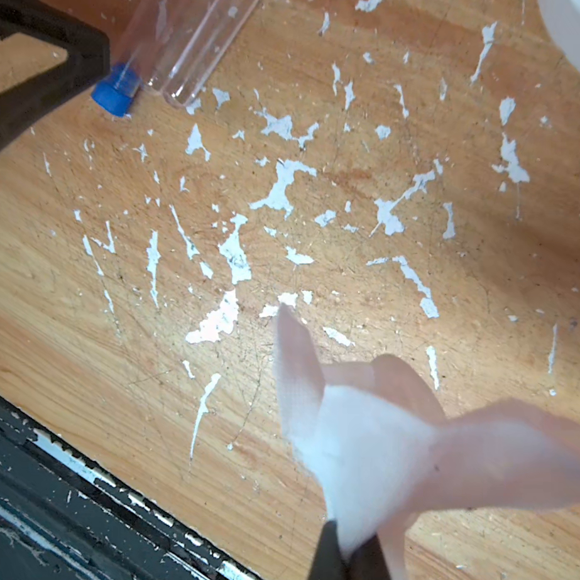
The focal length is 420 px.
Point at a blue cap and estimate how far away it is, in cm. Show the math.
Pixel: (113, 92)
Edges: (103, 108), (132, 71)
Span in pixels = √((132 - 103)² + (108 - 71)²) = 47 px
Actual span ≈ 2.2 cm
Depth = focal length × actual span / span in pixels = 420 × 2.2 / 47 = 19.7 cm
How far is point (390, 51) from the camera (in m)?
0.182
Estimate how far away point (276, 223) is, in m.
0.206
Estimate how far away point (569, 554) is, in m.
0.192
